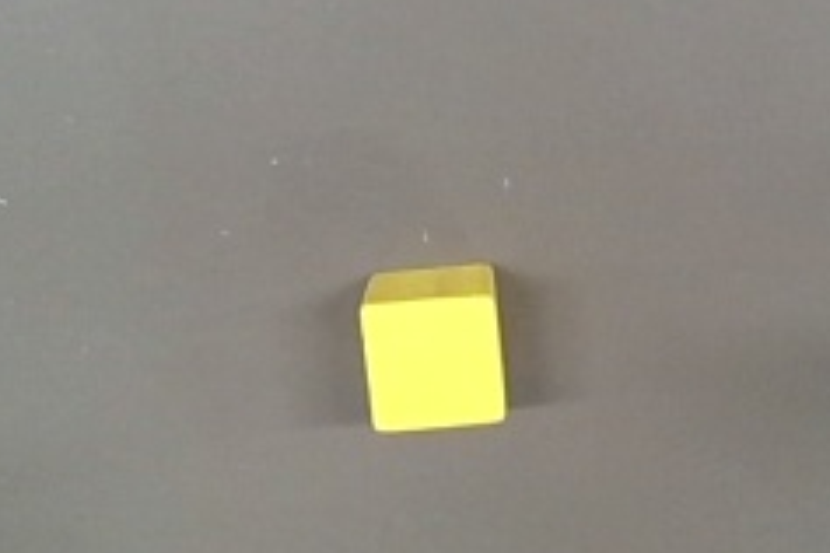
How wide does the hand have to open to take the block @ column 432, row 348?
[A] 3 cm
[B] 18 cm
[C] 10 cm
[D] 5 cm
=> [D]
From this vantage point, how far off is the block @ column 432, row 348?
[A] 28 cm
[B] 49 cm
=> [B]
